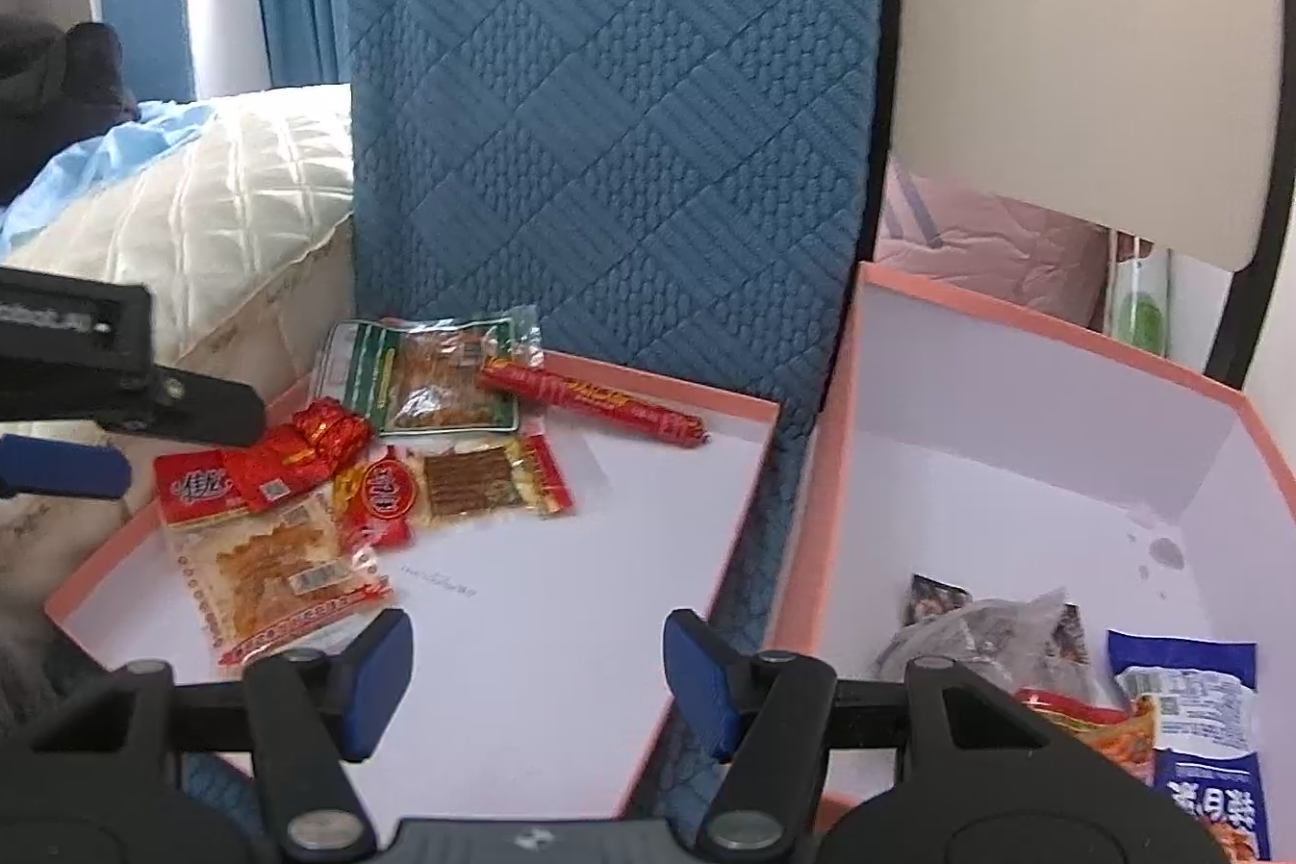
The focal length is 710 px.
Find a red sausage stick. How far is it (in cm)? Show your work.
Position in the image: (668, 425)
Edge pixels: (481, 367), (707, 436)
Span in pixels = √((707 - 481)² + (436 - 367)²) = 236 px
Physical span ≈ 14.7 cm
Distance = focal length × physical span / span in pixels = 710 × 14.7 / 236 = 44.2 cm
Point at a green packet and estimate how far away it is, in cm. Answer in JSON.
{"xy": [411, 377], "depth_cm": 46.4}
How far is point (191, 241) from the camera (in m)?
0.41
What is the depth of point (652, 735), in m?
0.29
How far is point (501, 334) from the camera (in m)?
0.47
